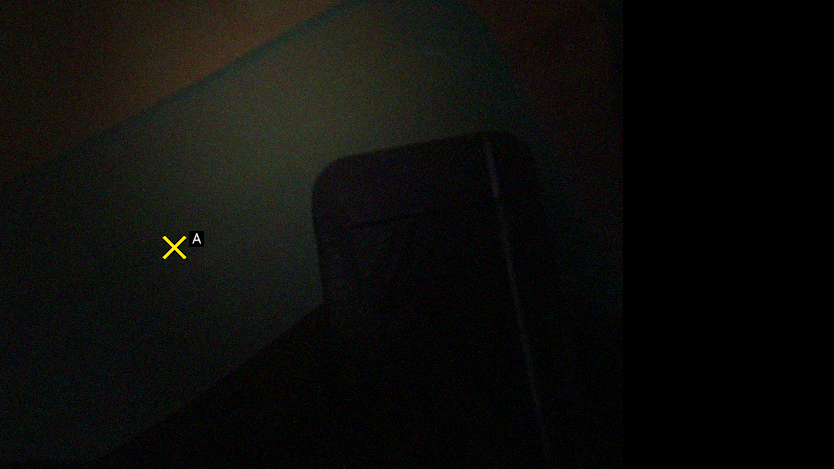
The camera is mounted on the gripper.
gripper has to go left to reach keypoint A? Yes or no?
yes
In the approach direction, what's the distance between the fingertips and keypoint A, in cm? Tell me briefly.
7.7 centimetres more.
